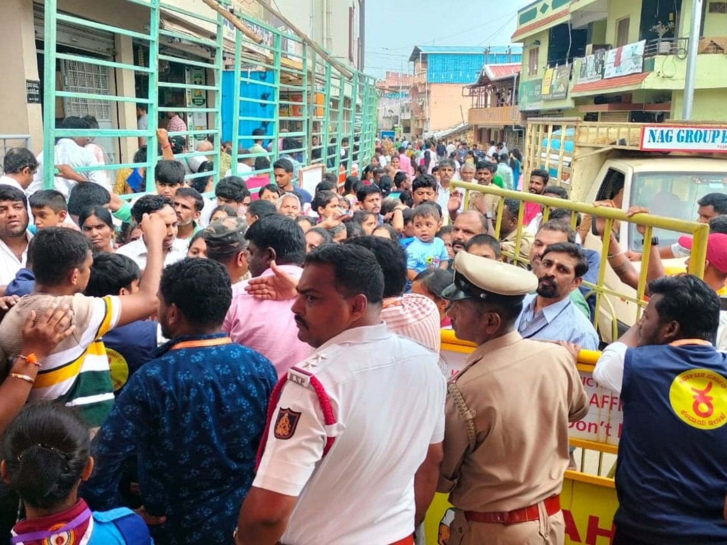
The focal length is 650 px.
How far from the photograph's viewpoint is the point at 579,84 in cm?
2792

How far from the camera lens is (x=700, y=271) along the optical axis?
2942mm

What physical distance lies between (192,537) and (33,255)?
1154 millimetres

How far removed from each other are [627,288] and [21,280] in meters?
4.06

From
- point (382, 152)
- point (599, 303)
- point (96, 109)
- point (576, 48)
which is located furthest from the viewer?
point (576, 48)

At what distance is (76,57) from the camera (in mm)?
5333

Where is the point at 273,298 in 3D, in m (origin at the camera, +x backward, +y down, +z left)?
(-2.66, 0.11, 0.37)

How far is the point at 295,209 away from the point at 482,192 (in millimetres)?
1751

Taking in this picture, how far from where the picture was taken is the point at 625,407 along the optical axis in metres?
2.46

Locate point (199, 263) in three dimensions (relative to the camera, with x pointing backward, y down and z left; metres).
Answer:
(-2.15, -0.03, 0.54)

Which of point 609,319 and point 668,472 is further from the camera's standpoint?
point 609,319

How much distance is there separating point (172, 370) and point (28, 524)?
546 mm

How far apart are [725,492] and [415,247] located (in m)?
3.37

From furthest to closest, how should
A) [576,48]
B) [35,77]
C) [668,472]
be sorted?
[576,48]
[35,77]
[668,472]

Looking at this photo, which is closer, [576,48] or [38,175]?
[38,175]

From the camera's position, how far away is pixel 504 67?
47.9 m

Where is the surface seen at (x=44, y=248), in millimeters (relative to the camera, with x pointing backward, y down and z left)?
(-2312, -88, 1139)

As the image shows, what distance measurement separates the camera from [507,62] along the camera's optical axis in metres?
65.8

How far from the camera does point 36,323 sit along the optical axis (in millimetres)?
2083

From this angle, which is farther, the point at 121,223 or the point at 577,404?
the point at 121,223

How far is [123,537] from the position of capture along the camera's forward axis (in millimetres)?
1783

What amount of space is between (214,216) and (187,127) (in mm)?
5051

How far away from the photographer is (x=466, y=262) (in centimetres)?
221
